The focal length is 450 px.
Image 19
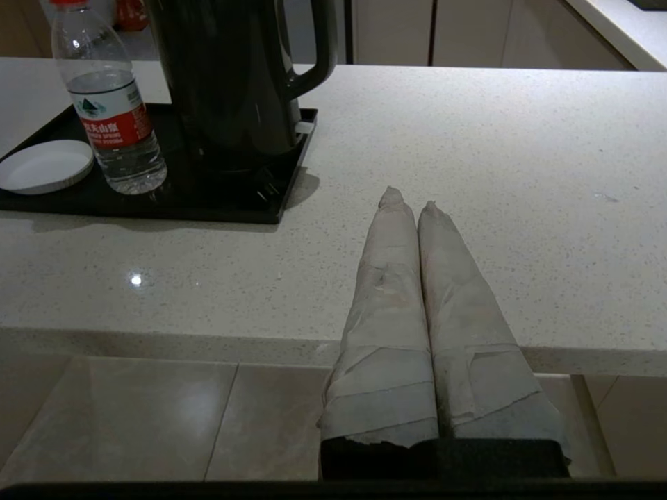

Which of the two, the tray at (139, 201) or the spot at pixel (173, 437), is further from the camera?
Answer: The spot at pixel (173, 437).
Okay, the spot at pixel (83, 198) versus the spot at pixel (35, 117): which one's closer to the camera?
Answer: The spot at pixel (83, 198).
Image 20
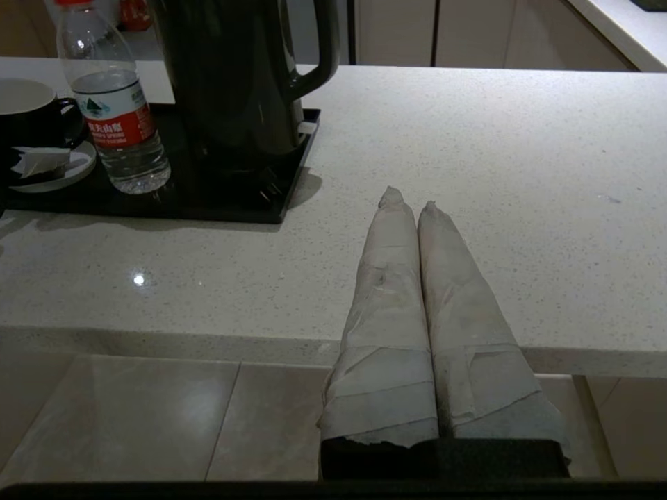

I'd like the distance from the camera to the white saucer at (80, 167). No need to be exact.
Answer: 0.51 m.
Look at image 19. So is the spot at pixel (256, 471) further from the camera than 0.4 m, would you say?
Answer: Yep.
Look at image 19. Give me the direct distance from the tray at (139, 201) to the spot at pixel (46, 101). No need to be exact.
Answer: 0.30 m.
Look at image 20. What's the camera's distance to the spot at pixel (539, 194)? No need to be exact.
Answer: 0.47 m.
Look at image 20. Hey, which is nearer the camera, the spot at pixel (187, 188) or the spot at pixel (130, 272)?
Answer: The spot at pixel (130, 272).
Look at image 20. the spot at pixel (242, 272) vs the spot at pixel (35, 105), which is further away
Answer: The spot at pixel (35, 105).
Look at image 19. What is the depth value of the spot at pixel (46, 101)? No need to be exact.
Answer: 0.64 m.
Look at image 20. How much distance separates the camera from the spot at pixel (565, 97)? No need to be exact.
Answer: 0.64 m.
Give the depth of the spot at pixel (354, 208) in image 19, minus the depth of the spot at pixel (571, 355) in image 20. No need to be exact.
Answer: 0.13 m.
